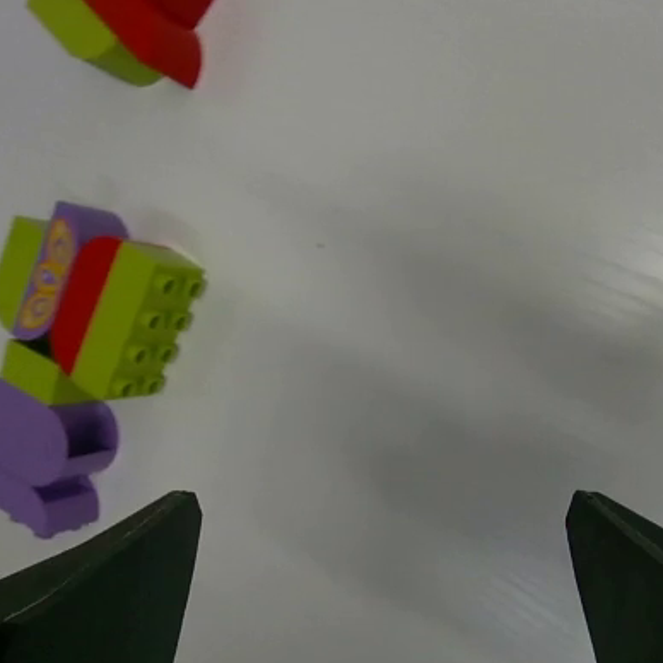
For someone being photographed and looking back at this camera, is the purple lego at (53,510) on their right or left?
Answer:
Right.
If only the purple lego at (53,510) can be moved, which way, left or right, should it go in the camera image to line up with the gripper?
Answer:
Right.
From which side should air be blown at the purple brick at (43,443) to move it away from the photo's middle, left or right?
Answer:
Right.
